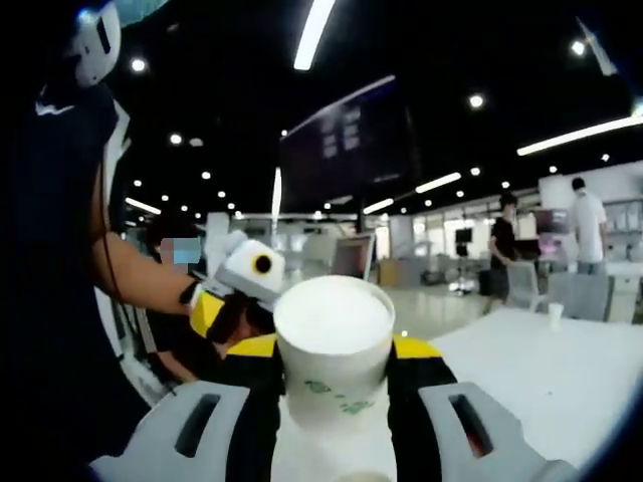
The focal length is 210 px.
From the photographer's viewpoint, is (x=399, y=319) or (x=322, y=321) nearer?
(x=322, y=321)

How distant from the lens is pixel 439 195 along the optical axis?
513.3cm

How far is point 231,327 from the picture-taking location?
0.684 ft

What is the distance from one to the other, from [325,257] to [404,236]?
2.18m

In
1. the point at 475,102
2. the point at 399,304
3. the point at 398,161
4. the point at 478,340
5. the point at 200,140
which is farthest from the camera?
the point at 399,304

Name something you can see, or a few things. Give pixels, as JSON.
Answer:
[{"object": "dark ceiling", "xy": [201, 59]}]

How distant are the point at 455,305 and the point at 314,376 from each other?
4107mm

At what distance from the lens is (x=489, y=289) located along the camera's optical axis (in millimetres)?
3243

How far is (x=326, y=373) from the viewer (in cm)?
7.3

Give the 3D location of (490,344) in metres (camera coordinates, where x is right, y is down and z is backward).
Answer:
(0.554, 0.352, -0.526)

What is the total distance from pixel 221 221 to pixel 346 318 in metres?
6.30

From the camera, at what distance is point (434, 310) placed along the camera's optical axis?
3272 mm

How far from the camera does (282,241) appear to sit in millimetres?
5616

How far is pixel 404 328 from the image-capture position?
274.3 cm

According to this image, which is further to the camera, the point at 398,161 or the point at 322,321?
the point at 398,161

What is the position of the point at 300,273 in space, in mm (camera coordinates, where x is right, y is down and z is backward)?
(-803, 766, -5451)

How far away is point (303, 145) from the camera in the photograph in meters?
0.76

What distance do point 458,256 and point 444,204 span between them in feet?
5.36
